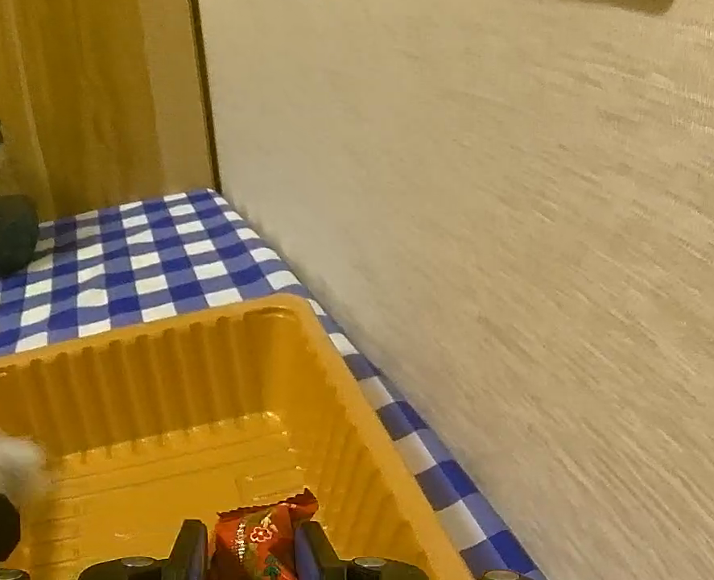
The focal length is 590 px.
Quick sanity check: the red foil-wrapped candy at pixel (257, 544) more than 28 centimeters out from the camera? (Y/N) N.
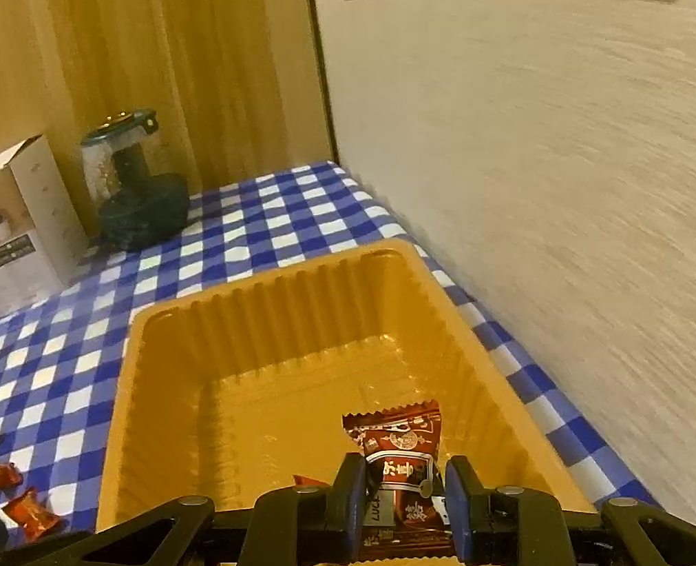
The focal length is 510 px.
Quick sanity check: the dark red snack packet at pixel (401, 464) more than 7.3 centimeters out from the camera? (Y/N) Y.
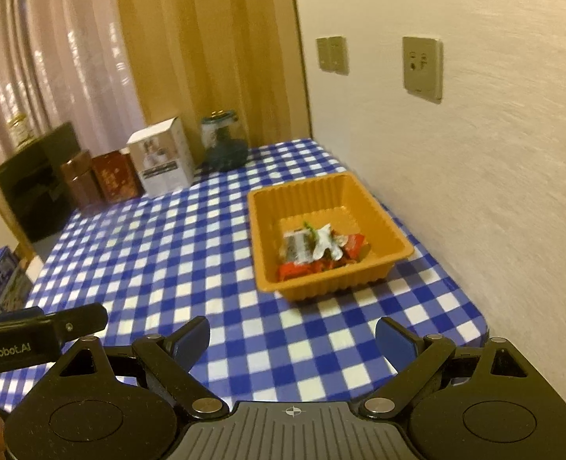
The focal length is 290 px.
Quick sanity check: point (509, 311) more than 10 centimeters out from the camera? (Y/N) Y.
